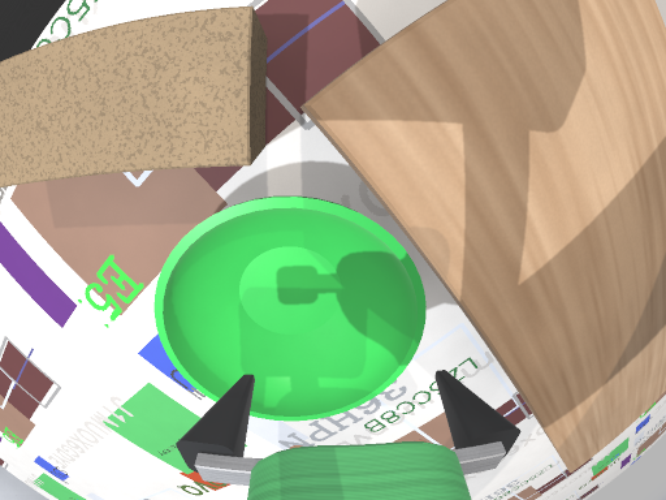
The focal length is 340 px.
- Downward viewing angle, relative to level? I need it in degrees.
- about 65°
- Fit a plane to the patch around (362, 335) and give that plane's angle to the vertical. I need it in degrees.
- about 48°
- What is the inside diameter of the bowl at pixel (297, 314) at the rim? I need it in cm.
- about 11.7cm
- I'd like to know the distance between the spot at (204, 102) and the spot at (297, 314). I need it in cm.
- about 12.6cm
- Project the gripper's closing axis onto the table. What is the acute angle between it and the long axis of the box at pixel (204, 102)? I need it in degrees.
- about 1°
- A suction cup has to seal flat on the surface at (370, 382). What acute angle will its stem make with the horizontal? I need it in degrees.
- about 19°
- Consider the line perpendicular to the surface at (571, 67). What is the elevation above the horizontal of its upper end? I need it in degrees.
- about 90°
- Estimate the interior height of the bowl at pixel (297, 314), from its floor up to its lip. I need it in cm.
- about 3.6cm
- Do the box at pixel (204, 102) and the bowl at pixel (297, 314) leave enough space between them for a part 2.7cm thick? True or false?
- false
